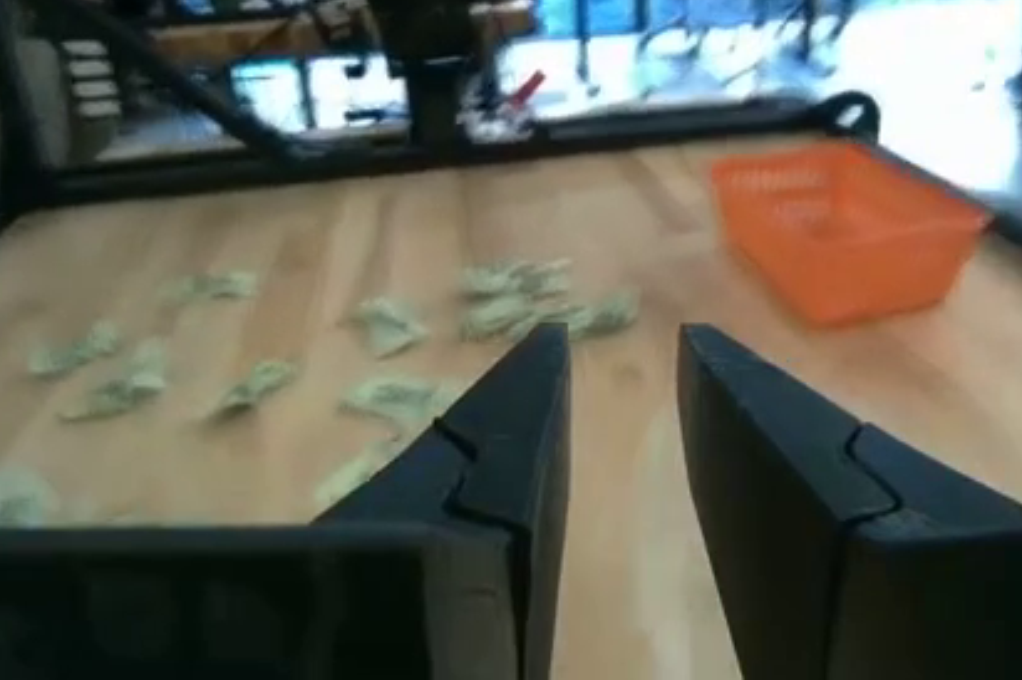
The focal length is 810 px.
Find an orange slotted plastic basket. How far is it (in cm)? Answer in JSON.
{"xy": [884, 261], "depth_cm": 43.3}
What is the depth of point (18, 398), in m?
0.425
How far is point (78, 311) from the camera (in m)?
0.518
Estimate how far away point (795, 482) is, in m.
0.071
